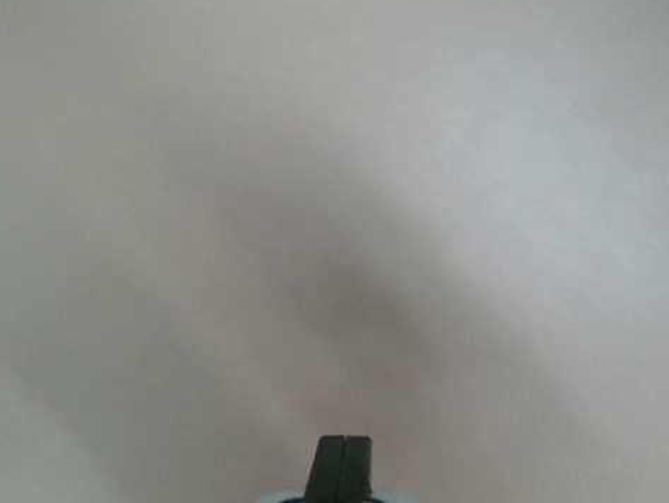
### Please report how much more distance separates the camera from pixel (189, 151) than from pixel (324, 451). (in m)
0.169 meters

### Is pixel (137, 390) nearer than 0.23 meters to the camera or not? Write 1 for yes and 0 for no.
0

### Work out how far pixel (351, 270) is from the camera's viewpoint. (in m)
0.305 meters

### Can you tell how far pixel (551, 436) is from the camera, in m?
0.288 meters

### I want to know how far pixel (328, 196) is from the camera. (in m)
0.306 meters

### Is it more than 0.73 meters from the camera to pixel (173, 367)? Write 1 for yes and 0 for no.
0

